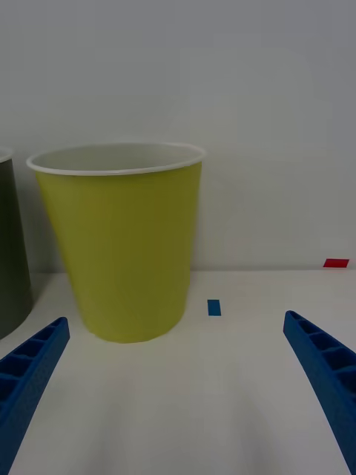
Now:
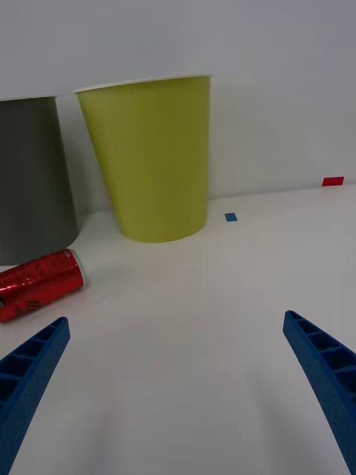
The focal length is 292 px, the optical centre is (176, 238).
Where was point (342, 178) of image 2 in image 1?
[347, 260]
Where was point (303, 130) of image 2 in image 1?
[309, 207]
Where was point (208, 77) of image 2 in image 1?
[199, 162]
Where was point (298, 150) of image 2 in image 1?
[300, 228]
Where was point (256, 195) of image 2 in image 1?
[247, 272]
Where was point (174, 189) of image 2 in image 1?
[144, 290]
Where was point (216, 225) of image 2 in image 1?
[195, 321]
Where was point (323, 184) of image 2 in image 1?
[325, 265]
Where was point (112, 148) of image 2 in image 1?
[69, 237]
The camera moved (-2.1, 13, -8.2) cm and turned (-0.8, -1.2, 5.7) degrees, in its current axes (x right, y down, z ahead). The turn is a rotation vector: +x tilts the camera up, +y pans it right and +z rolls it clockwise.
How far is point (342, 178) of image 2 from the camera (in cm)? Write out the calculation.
Match in image 1: (347, 260)
Lens distortion: small
Without the rotation = (347, 260) rotated by (0.8, 1.2, -5.7) degrees = (356, 239)
Shift in y = 239 - 178 = 61 px
Pixels from centre = 239 - 238 = 1 px
Depth = (focal length * move down - pixels from centre * move ahead) / shift = (292 * 13 - 1 * (-8.2)) / 61 = (3796 - (-8.2)) / 61 = 3804.2 / 61 = 62.4 cm
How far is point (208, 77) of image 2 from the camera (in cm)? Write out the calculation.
Match in image 1: (199, 162)
Lens distortion: small
Without the rotation = (199, 162) rotated by (0.8, 1.2, -5.7) degrees = (197, 155)
Shift in y = 155 - 77 = 78 px
Pixels from centre = 155 - 238 = -83 px
Depth = (focal length * move down - pixels from centre * move ahead) / shift = (292 * 13 - (-83) * (-8.2)) / 78 = (3796 - 680.6) / 78 = 3115.4 / 78 = 39.9 cm
